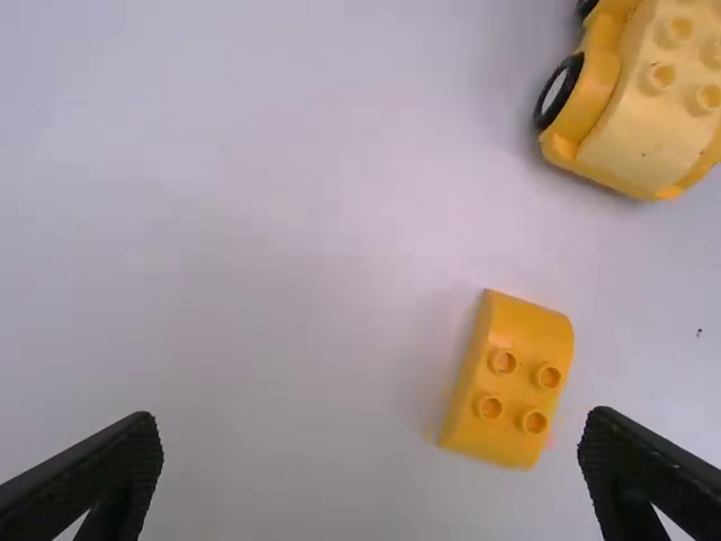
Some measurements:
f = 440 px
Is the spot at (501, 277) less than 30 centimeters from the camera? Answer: Yes
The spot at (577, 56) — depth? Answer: It's roughly 15.0 centimeters from the lens.
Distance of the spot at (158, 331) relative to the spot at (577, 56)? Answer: Approximately 18.1 centimeters.
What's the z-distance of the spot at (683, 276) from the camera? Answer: Close to 17.5 centimeters.
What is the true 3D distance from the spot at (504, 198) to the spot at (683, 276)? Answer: Just about 7.9 centimeters.
